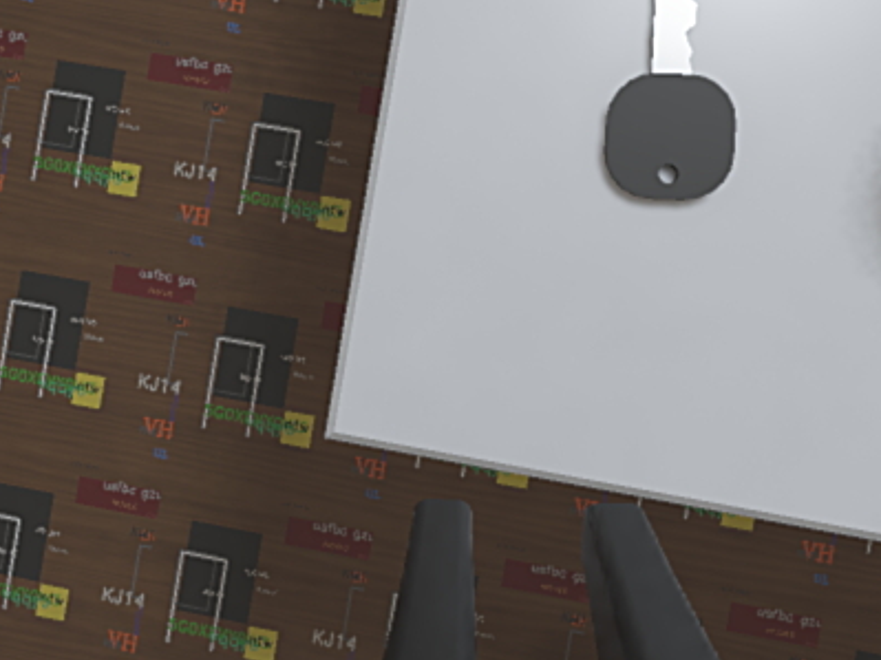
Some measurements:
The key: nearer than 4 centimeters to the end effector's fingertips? No
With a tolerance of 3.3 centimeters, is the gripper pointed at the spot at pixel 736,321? No
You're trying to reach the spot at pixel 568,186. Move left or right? Right
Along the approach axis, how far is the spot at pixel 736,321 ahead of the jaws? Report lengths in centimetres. 8.1 centimeters
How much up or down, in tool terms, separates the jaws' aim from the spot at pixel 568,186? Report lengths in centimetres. Up 1.2 centimeters
